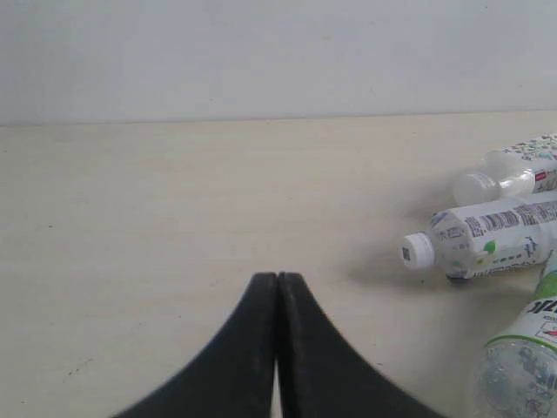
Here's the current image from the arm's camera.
(1) Check the photo: how much farther is the point at 340,125 than the barcode bottle near 487,236? In cm, please.
Solution: 31.4 centimetres
(2) From the camera, how far is the point at 479,18? In cm, please.
Solution: 63.6 centimetres
(3) Give me the range from the camera to the point at 319,331. In cm, please.
Solution: 8.5 centimetres
